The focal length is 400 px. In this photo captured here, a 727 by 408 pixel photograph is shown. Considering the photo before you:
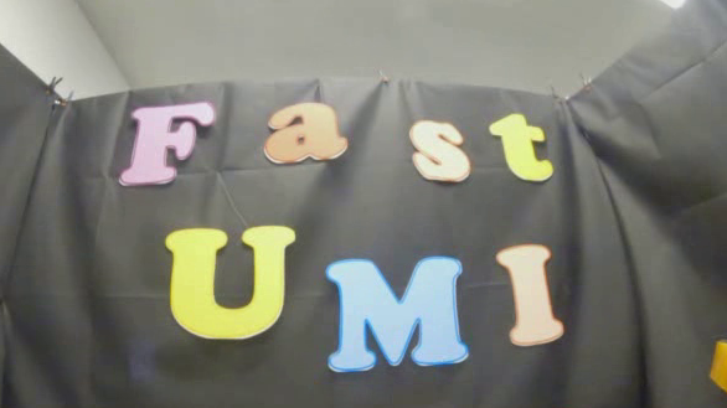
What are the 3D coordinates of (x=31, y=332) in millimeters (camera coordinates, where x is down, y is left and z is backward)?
(390, 935, -778)

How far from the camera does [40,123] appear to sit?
109.2 centimetres

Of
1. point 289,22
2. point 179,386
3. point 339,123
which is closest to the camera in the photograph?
point 179,386

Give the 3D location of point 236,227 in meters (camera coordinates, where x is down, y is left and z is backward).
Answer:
(0.070, 0.348, -1.049)

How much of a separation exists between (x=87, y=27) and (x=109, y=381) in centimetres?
233.6

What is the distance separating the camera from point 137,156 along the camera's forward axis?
3.722 feet

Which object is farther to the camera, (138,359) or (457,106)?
(457,106)

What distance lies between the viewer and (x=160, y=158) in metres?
1.14

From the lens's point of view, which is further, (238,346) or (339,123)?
(339,123)

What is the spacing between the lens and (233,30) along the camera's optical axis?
7.384 feet

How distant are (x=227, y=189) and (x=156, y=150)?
31.2 centimetres

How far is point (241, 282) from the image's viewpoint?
3.219 ft

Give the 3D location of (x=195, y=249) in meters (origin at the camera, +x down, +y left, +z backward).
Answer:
(0.136, 0.455, -1.002)

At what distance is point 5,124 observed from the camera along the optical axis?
0.89 m

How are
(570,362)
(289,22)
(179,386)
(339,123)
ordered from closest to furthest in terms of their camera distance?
(179,386)
(570,362)
(339,123)
(289,22)

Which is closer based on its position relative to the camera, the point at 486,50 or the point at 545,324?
the point at 545,324

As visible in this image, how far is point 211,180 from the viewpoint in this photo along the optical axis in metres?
1.11

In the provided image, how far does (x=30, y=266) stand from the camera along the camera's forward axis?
0.87 m

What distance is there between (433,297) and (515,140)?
67.3 cm

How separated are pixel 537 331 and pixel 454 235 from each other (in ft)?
1.31

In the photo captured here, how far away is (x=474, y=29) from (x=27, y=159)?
254.5 centimetres

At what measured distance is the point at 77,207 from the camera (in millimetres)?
1015

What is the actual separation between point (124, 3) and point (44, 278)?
1.99 meters
